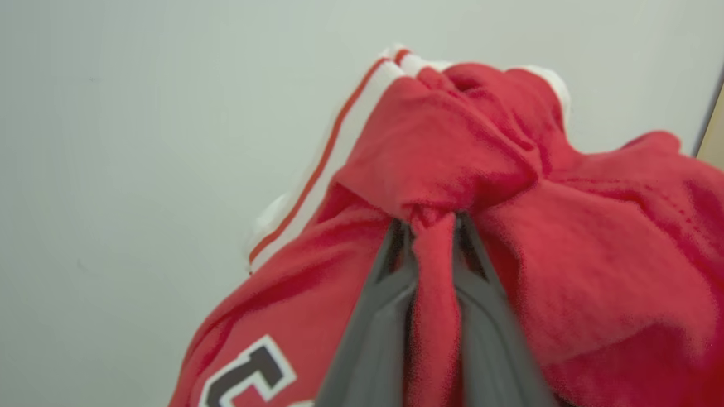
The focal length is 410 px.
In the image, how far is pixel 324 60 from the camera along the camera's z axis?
1.979 feet

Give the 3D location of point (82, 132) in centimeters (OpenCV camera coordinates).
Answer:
(-32.3, -8.3, 51.0)

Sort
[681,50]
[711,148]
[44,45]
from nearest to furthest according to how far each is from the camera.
[44,45]
[681,50]
[711,148]

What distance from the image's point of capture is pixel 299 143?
25.07 inches

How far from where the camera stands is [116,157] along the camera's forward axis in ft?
1.761

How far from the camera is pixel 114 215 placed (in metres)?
0.562

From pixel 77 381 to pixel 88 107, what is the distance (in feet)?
1.291

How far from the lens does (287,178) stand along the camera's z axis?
25.59 inches

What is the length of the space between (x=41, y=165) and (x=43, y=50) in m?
0.130

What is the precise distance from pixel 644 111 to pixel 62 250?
1349 millimetres

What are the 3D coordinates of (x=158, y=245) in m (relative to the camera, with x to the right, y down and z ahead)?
(-0.278, 0.057, 0.603)

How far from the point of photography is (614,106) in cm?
98.3

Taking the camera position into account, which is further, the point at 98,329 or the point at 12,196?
the point at 98,329

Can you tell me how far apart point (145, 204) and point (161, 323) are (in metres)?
0.193

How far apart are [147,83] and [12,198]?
0.197 meters

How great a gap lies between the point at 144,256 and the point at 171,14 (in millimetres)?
320

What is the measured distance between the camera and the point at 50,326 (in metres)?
0.578

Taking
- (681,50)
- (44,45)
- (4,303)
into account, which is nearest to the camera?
(44,45)

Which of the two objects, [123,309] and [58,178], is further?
[123,309]

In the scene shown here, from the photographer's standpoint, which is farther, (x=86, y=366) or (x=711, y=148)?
(x=711, y=148)

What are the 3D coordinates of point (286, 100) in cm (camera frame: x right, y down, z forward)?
(-10.7, -15.0, 60.2)

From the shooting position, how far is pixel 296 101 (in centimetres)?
60.9

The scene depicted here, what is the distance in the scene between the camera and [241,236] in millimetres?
652
